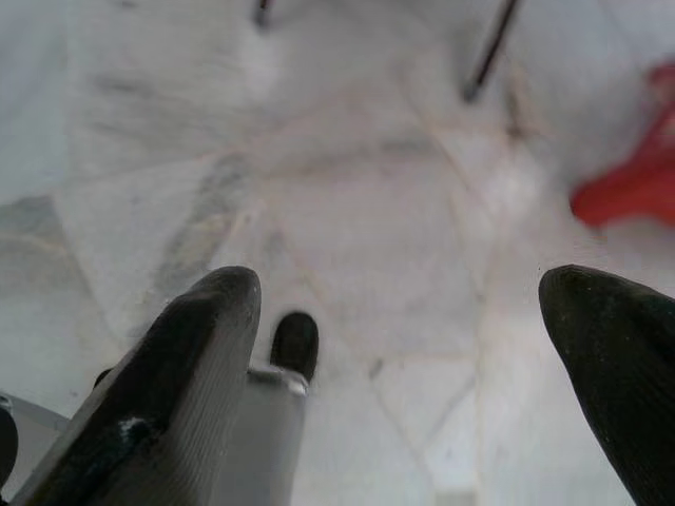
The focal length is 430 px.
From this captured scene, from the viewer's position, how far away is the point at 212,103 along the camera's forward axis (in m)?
0.786

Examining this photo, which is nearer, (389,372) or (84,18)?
(389,372)

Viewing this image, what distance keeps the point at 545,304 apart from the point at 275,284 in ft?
2.021

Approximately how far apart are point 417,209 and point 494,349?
25.6 centimetres

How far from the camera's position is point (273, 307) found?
0.691 m

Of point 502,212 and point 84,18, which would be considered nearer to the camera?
point 502,212

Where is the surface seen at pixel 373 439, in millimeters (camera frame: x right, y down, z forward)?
(57, 297, 654)

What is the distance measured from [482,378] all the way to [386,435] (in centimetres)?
17.3

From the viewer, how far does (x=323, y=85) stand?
795 millimetres

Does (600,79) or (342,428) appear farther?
(600,79)

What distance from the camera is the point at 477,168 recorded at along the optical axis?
2.423 feet

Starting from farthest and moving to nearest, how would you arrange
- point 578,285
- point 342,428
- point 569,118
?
1. point 569,118
2. point 342,428
3. point 578,285

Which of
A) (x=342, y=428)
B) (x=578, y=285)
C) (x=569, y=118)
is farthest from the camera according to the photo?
(x=569, y=118)

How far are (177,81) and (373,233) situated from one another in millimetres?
475

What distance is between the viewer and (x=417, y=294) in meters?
0.691

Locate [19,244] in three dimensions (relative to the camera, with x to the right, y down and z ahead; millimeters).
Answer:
(-533, -1, 722)

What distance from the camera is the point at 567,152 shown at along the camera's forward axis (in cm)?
78.5

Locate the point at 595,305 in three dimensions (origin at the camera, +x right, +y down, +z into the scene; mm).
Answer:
(48, 11, 79)

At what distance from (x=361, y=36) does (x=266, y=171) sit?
343 millimetres

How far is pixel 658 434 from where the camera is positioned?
0.207ft

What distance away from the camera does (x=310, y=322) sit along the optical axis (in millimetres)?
649

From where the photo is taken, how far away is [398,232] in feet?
2.326

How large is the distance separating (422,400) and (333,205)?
1.119ft
